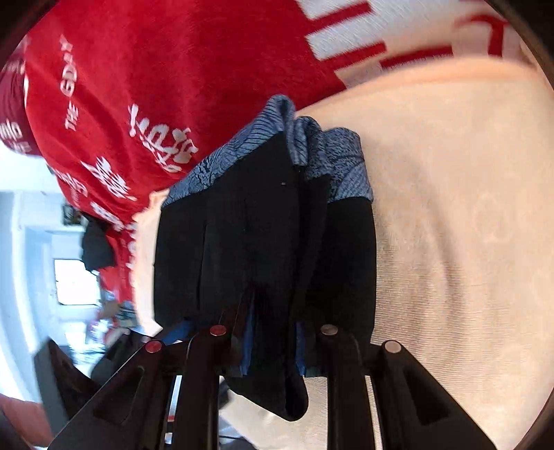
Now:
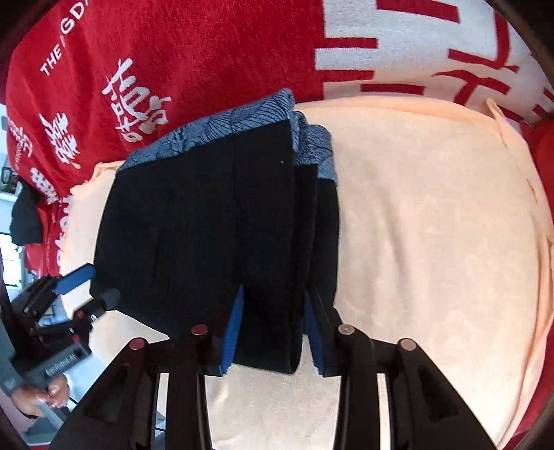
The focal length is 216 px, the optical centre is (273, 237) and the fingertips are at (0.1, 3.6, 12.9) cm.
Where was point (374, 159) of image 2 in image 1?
[412, 153]
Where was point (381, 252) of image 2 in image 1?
[429, 275]
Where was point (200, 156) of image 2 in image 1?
[221, 187]
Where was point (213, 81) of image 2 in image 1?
[219, 104]
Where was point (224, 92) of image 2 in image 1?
[236, 111]
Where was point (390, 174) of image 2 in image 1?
[433, 170]
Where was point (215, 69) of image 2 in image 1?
[215, 92]
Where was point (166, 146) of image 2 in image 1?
[196, 180]
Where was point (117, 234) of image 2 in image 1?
[168, 264]
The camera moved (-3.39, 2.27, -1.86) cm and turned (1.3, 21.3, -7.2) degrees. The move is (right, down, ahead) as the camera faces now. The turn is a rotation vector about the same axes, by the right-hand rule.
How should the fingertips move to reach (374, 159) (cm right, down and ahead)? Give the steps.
Match in image 1: (412, 153)
Lens distortion: too large to triangulate
Depth ≈ 16.0 cm
Right of the camera ≈ 8.5 cm
Down from the camera ≈ -6.7 cm
From the fingertips = (right, down, depth) − fingertips = (8.5, -6.7, 16.0) − (0.1, 3.6, 12.9) = (8.4, -10.3, 3.1) cm
Between the fingers? no
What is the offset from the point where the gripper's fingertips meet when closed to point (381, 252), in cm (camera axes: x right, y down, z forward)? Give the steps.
Match in image 1: (429, 275)
Lens distortion: too large to triangulate
Depth ≈ 14.6 cm
Right of the camera ≈ 8.0 cm
Down from the camera ≈ 1.1 cm
From the fingertips = (right, down, depth) − fingertips = (8.0, 1.1, 14.6) − (0.1, 3.6, 12.9) = (7.9, -2.5, 1.7) cm
Between the fingers? no
